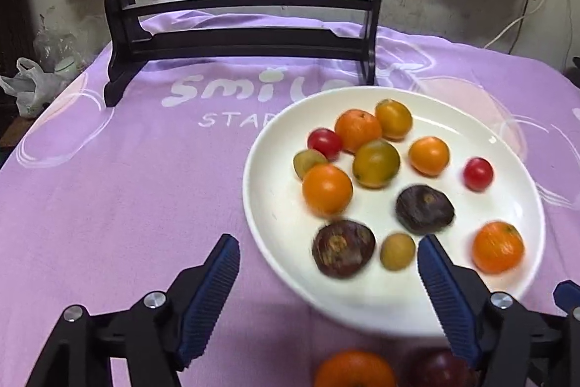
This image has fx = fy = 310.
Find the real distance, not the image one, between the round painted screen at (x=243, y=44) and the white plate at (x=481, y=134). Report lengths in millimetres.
307 millimetres.
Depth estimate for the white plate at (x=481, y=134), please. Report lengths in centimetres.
29.2 centimetres.
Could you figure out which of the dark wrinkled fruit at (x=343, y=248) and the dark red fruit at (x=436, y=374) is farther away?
The dark wrinkled fruit.
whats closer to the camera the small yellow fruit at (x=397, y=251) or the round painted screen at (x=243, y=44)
The small yellow fruit.
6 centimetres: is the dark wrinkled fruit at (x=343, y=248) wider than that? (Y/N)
N.
